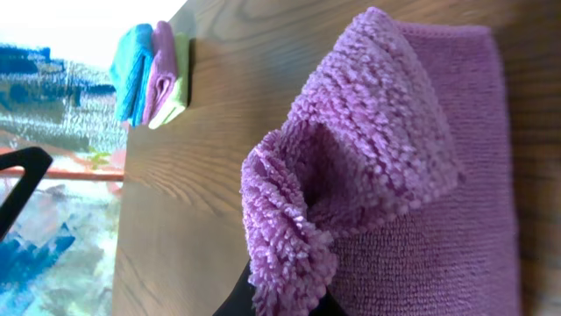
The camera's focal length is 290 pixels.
Q: Guess how far the spot at x=39, y=53 is from the lens. A rough figure will do. Tell me briefly.
A: 34 in.
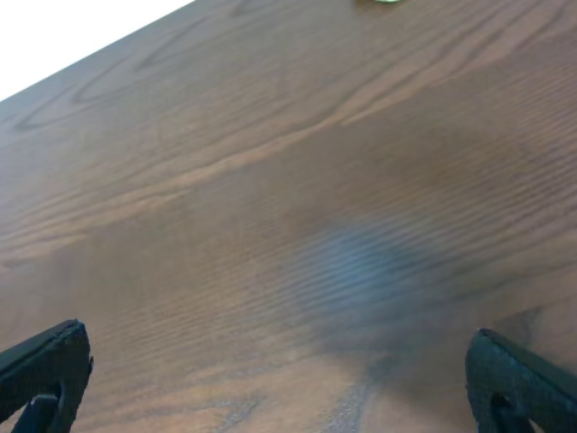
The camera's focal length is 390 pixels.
Q: Guess how far the spot at x=523, y=37 is from the lens. A rough figure will do. Tell me briefly.
A: 12 in.
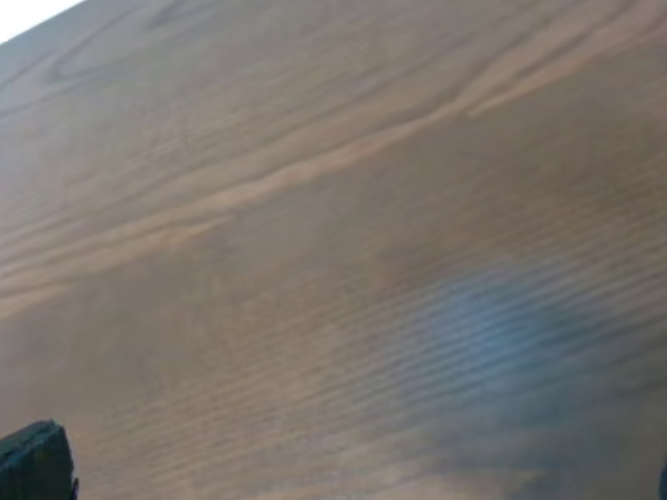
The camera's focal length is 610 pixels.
Q: Guess how far the spot at x=386, y=397 is from the lens. A rough figure will do. Tell me briefly.
A: 10 in.
